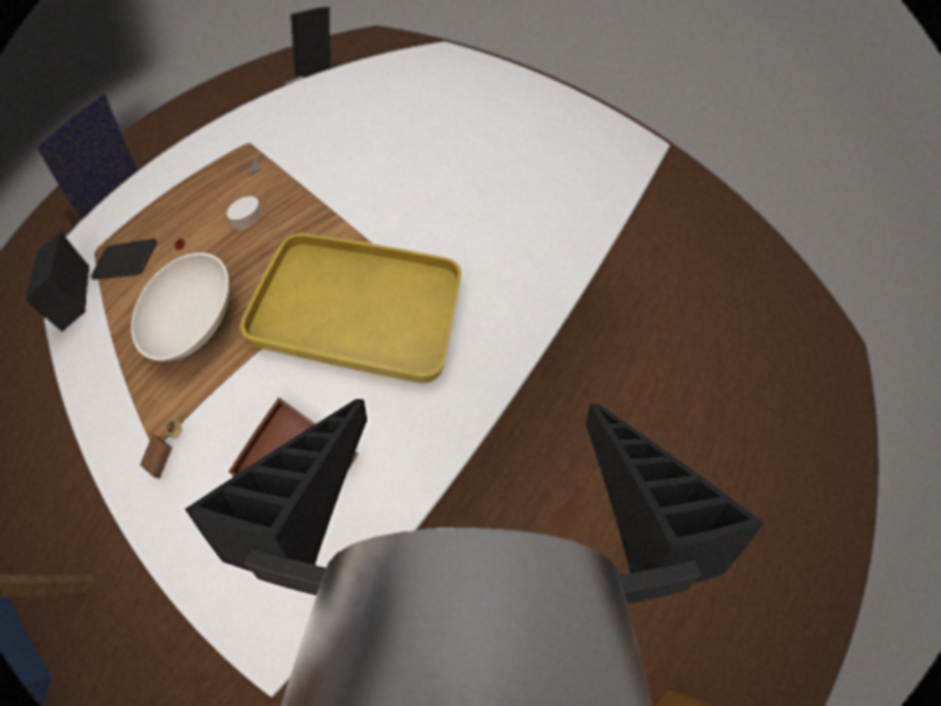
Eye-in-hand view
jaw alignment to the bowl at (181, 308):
Left 37 centimetres; up 1 centimetre
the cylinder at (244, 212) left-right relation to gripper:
Left
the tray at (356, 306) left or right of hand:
Left
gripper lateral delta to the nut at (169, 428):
Left 33 centimetres
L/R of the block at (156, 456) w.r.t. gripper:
Left
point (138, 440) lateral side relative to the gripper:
Left
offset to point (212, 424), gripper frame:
Left 28 centimetres; down 10 centimetres; forward 9 centimetres
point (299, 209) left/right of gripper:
Left
